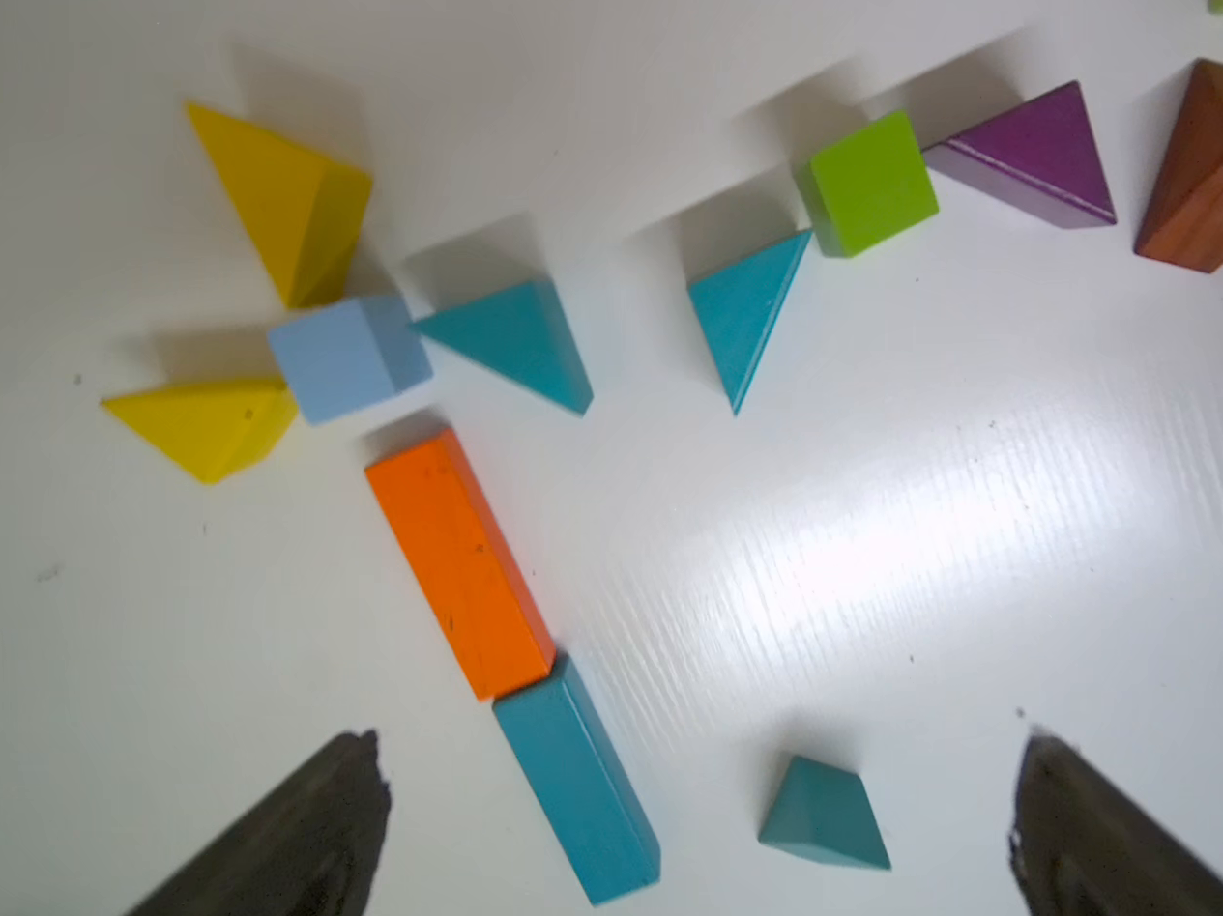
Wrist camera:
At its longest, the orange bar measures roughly 8.9 cm.
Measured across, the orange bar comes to 3.2 cm.
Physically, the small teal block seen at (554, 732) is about 8.9 cm in length.
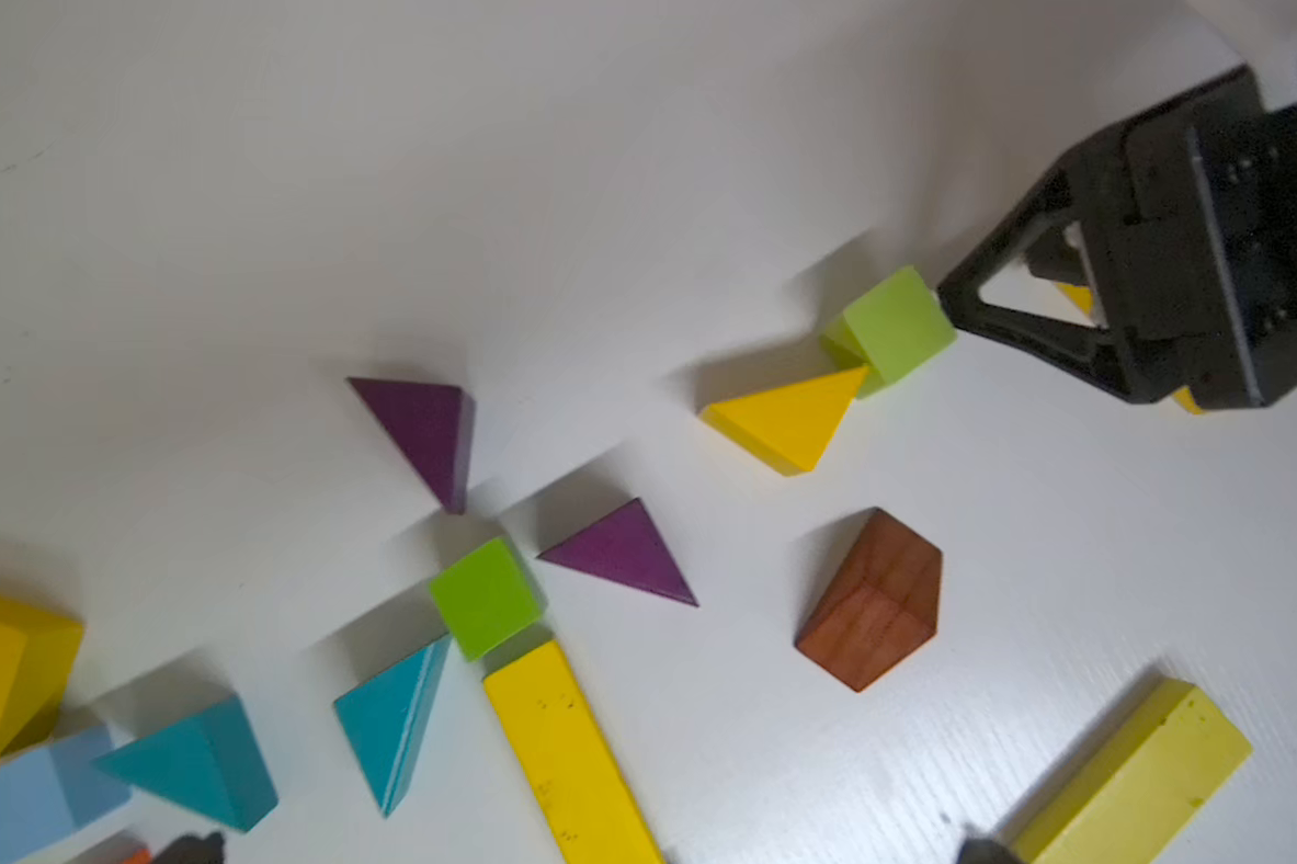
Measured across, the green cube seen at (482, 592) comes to 3.1 cm.
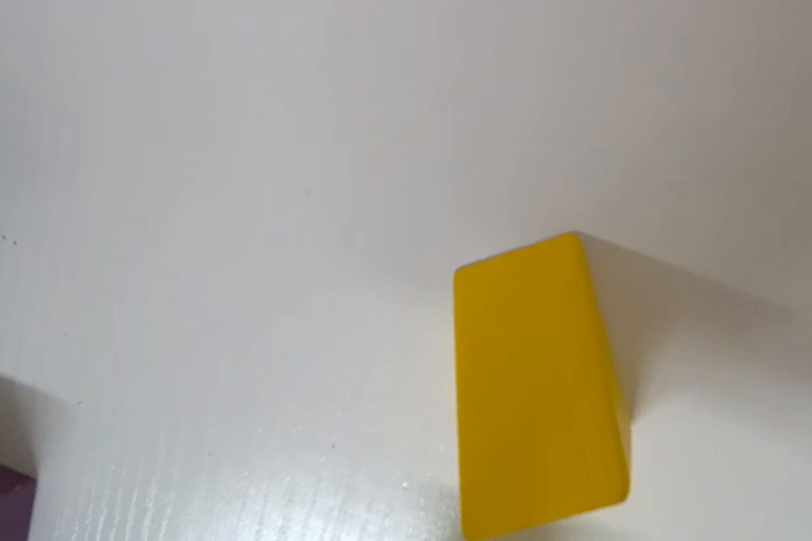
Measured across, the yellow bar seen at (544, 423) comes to 3.0 cm.
